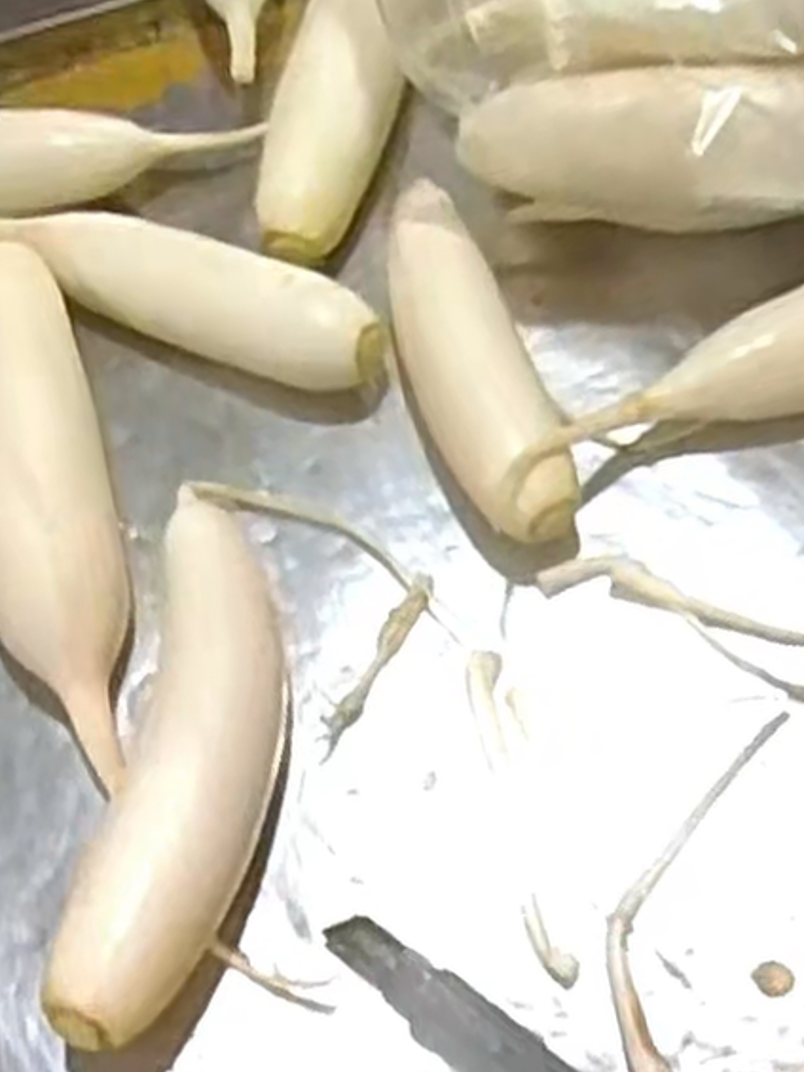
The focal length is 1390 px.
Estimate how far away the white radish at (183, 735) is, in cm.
56.3
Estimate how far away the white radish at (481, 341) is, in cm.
63.9
